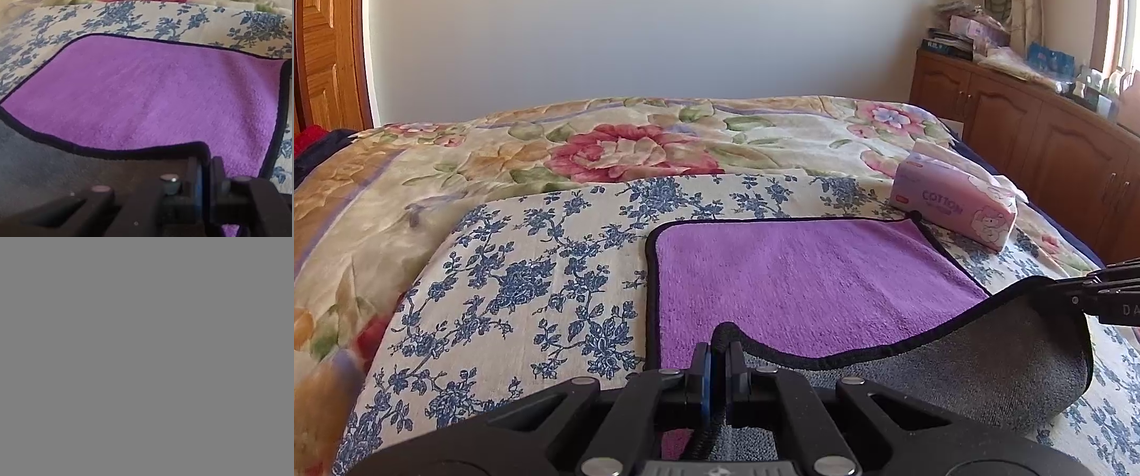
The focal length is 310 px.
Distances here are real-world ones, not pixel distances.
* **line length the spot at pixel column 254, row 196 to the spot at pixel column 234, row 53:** 10.7in
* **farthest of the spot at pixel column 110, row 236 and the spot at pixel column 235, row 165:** the spot at pixel column 235, row 165
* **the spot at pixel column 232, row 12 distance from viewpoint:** 15.9in
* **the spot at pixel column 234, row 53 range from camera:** 13.0in
